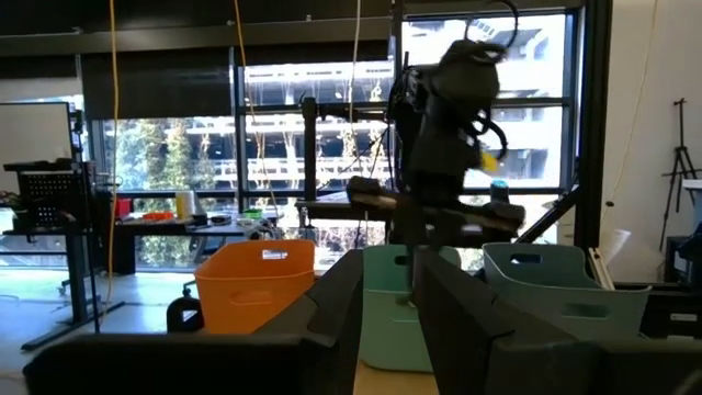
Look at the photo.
What distance is the spot at pixel (527, 58) from the camera at in feet? No need to be exact.
About 10 ft from the camera.

Range to the spot at pixel (552, 82) in feet? No need to be exact.
Roughly 10 ft from the viewpoint.

Length of the straight line joining the spot at pixel (202, 74) and the spot at pixel (611, 140) in feet? No need to be exact.
Close to 12 ft.

Can you tell how far the spot at pixel (156, 255) is from the camera in feet? No need to be exact.
The camera is 11 ft from the spot at pixel (156, 255).

Depth of the spot at pixel (611, 140) from the viewer in feet? No need to be exact.
Roughly 10 ft from the viewpoint.

